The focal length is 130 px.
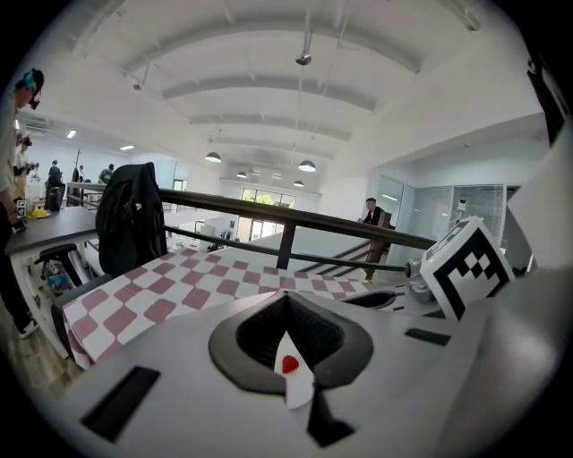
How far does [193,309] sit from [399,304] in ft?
1.354

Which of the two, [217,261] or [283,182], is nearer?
[217,261]

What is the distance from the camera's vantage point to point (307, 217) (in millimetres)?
633

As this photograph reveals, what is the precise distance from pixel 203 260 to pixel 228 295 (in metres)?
0.254

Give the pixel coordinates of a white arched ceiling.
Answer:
(295, 90)

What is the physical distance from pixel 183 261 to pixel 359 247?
7.534ft

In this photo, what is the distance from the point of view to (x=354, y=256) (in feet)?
6.925

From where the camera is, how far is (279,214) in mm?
628

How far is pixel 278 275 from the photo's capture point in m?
0.559

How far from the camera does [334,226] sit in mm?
641

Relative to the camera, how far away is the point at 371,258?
2151 mm

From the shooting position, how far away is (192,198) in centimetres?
61.3

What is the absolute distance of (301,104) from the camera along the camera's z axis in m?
2.578

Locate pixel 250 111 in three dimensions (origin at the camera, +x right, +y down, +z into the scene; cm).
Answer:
(-107.8, -343.2, 313.7)

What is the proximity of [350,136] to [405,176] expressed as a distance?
78.92 inches

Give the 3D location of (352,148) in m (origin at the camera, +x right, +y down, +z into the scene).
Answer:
(1.885, -2.334, 3.347)

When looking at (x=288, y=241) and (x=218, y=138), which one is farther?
(x=218, y=138)

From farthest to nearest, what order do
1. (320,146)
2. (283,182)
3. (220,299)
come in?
(283,182)
(320,146)
(220,299)
